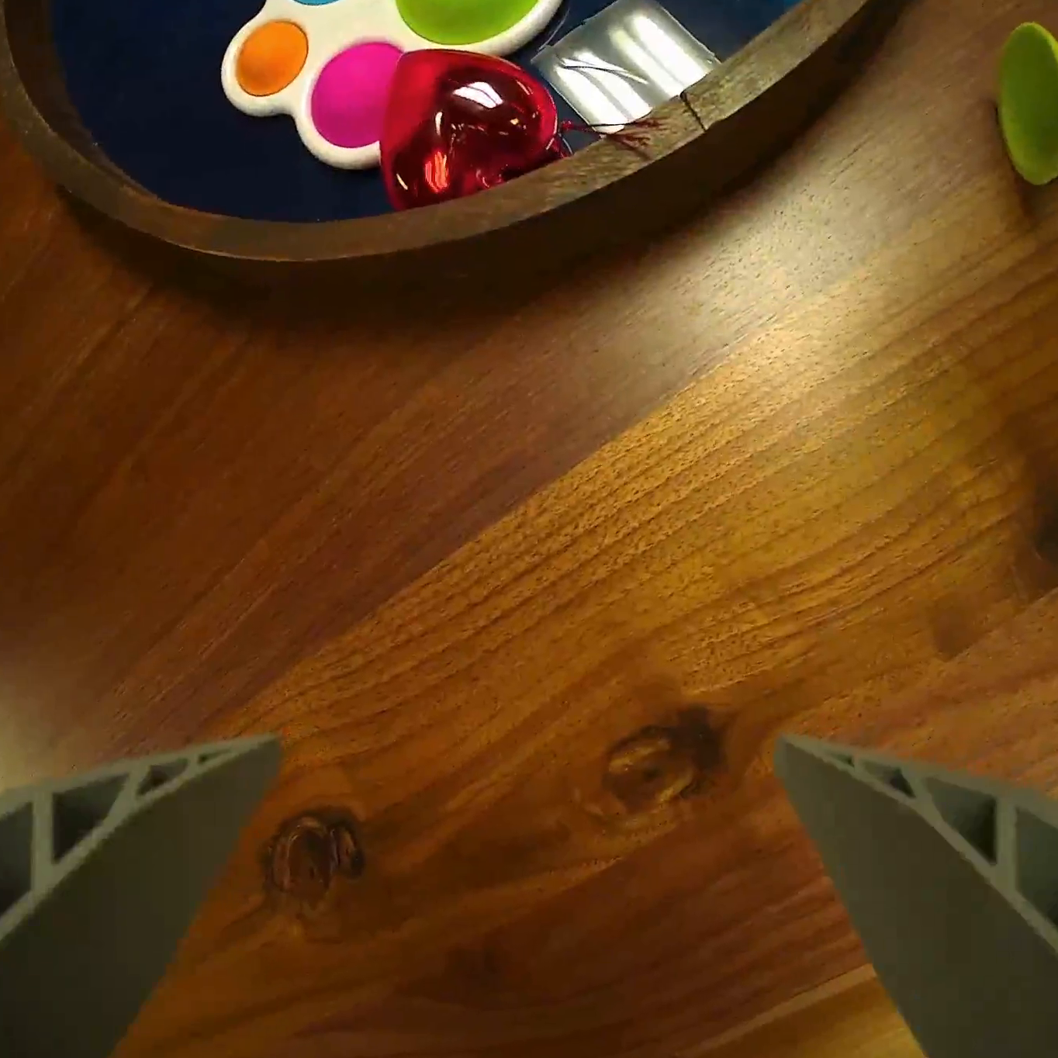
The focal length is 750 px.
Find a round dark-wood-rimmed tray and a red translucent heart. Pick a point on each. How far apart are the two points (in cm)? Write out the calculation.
Round dark-wood-rimmed tray: pixel (630, 185), depth ≈ 22.3 cm
Red translucent heart: pixel (472, 122), depth ≈ 23.8 cm
Difference across the image ≈ 5.8 cm
Depth difference = 23.8 − 22.3 = 1.5 cm
Distance = √(difference across the image² + depth difference²) = √(5.8² + 1.5²) = 6.0 cm
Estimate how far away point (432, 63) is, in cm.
24.0
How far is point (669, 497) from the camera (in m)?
0.262
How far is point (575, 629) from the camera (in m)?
0.269
